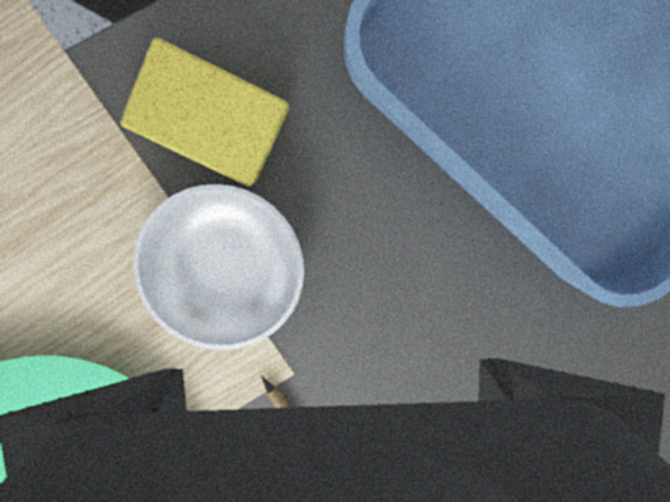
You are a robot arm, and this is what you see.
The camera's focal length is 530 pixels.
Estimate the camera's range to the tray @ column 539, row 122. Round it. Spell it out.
fourteen inches
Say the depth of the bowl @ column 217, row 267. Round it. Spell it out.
fourteen inches
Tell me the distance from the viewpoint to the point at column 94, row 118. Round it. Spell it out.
fourteen inches
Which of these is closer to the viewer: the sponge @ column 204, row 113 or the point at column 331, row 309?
the sponge @ column 204, row 113
